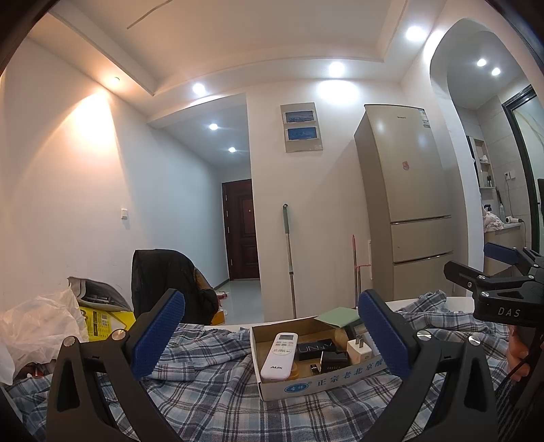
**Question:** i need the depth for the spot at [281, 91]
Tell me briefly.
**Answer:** 1.73m or so.

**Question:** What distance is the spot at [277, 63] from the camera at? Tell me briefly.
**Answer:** Its depth is about 1.47m.

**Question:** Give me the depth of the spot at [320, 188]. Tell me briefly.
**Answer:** 1.67m or so.

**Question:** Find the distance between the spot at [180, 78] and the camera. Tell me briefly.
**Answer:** Approximately 1.53m.

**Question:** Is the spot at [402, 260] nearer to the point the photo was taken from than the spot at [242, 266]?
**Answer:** Yes.

